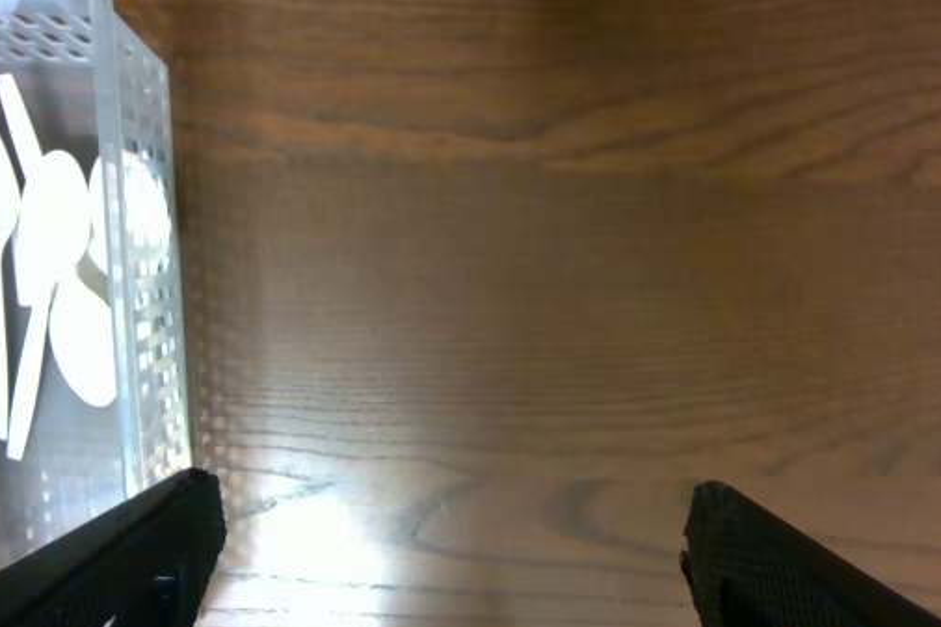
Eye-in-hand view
<question>Given the gripper's current pointing direction, how far ahead of the fingertips is the white handle at (36, 332)? Report lengths in cm.</question>
<answer>20.5</answer>
<question>The white spoon at (53, 222) closer than 20 centimetres to the fingertips? Return a boolean.</question>
<answer>false</answer>
<question>To grab the white handle at (36, 332), do I steer left or right?</question>
<answer>left</answer>
